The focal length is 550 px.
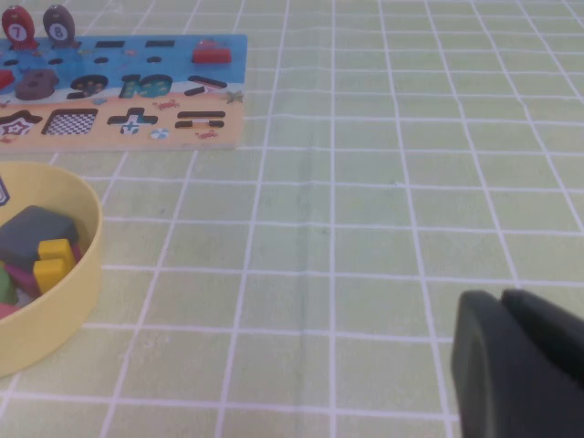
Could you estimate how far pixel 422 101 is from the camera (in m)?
0.431

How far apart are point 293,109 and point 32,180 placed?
202 millimetres

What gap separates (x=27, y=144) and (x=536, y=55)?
1.379 feet

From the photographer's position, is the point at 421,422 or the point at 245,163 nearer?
the point at 421,422

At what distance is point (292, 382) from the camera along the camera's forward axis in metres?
0.251

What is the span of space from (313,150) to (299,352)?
16.8 centimetres

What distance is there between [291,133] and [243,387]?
0.208 m

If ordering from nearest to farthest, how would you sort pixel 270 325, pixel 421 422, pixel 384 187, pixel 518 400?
1. pixel 518 400
2. pixel 421 422
3. pixel 270 325
4. pixel 384 187

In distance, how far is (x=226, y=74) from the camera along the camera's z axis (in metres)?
0.462

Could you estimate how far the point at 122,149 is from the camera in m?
0.389

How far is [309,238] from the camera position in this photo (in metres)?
0.321

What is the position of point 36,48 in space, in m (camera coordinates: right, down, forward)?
(-0.223, -0.159, 0.499)

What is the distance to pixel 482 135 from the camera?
15.55 inches

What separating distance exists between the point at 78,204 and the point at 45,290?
0.166 ft

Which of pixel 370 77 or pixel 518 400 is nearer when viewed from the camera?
pixel 518 400

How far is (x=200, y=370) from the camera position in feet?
0.843

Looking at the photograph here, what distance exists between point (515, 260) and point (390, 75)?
0.717 feet

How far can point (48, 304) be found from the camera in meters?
0.242

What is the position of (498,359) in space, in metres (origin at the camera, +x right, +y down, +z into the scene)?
(0.033, 0.021, 0.085)

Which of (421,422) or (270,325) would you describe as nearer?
(421,422)

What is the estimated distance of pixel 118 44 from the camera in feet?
1.664

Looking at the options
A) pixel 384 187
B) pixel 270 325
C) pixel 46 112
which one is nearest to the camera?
pixel 270 325

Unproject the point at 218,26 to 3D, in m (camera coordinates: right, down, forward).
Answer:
(-0.065, -0.196, 0.545)
